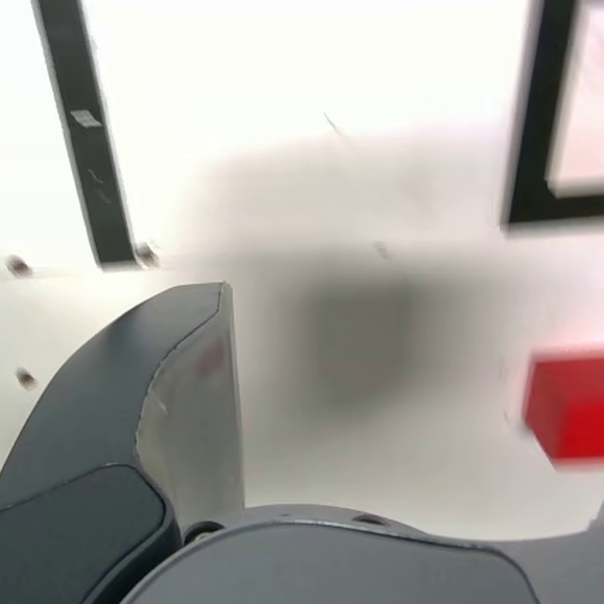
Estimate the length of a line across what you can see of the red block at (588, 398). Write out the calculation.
Physical size: about 5.2 cm
Edge pixels: (587, 353), (591, 459)
Size in the image = sqrt((591 - 587)^2 + (459 - 353)^2) = 106 px
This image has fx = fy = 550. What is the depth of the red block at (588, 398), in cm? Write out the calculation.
Distance = focal length * physical size / size in the image = 550 * 5.2 / 106 = 27.0 cm
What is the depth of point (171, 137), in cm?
23.7
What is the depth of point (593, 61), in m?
0.21
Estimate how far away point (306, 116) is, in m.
0.23
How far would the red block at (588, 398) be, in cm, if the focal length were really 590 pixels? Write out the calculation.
Distance = focal length * physical size / size in the image = 590 * 5.2 / 106 = 28.9 cm
